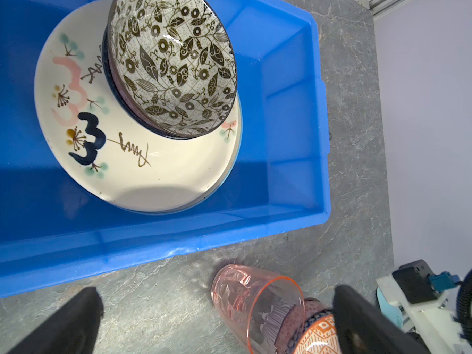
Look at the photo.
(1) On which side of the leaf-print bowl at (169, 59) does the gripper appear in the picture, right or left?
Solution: right
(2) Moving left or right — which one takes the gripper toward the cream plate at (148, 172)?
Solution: left
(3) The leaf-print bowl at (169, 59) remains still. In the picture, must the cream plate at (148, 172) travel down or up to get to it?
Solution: up
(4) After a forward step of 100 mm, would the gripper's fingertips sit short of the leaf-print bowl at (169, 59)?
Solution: Yes
